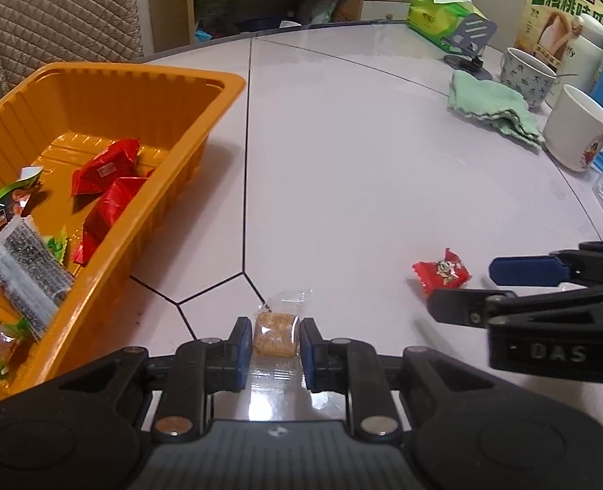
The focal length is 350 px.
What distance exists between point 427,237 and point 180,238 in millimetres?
173

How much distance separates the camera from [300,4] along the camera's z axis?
3.688 ft

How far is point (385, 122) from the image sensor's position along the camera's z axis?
1.087 feet

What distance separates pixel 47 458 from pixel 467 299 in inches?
6.91

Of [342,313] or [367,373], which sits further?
[342,313]

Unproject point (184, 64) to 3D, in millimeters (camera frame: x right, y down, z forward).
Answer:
(-142, -223, 376)

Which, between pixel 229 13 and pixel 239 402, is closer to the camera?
pixel 239 402

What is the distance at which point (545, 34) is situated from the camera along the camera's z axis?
16.68 inches

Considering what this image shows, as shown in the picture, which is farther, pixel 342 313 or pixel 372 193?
pixel 372 193

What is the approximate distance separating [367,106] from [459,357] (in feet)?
0.865

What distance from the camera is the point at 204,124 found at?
0.624ft

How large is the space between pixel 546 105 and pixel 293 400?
594 mm

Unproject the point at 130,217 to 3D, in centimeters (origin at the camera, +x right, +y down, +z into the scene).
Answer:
(-7.5, -1.2, 14.3)

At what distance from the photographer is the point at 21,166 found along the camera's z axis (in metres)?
0.231

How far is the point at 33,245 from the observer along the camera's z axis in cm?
16.4

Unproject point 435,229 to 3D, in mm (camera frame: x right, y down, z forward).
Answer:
(101, -12, 251)

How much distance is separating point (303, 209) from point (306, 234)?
0.023 m

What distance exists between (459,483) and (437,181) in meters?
0.276

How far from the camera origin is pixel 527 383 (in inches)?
7.20

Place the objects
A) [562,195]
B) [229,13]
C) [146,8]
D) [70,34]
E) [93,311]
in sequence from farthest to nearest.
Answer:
[229,13] → [146,8] → [70,34] → [562,195] → [93,311]

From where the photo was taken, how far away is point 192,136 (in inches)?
7.15

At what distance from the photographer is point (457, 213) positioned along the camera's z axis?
265 millimetres

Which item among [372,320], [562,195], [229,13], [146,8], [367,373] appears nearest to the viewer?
[367,373]
